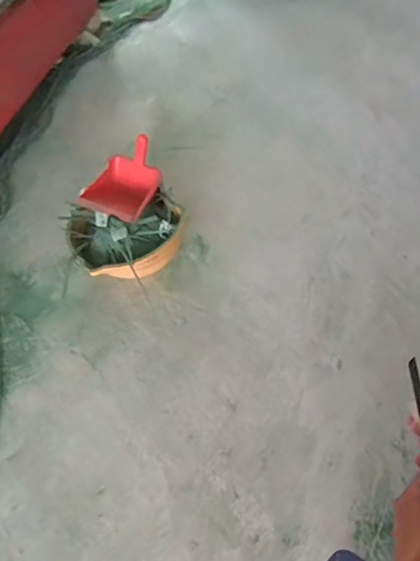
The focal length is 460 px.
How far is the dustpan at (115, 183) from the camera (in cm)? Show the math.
Opposite edges: (147, 135), (85, 207)
Actual size ≈ 35.3 cm
Apparent size = √((147 - 85)² + (207 - 135)²) = 95 px
Distance = focal length · actual size / apparent size = 460 · 35.3 / 95 = 170.9 cm
